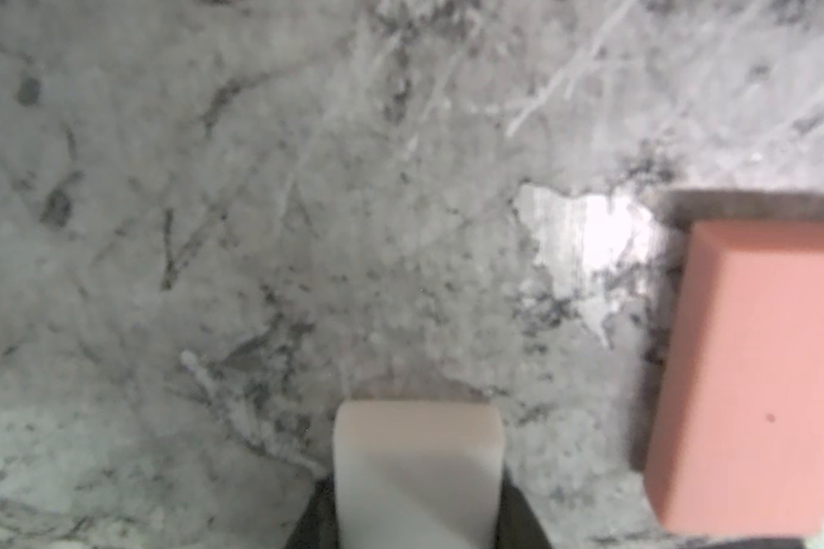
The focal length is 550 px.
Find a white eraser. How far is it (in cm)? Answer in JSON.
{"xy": [419, 454], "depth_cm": 8.0}
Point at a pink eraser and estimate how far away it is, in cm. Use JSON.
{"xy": [788, 303], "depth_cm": 6.8}
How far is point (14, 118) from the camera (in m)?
0.071
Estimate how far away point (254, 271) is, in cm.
7.8
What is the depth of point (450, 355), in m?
0.082
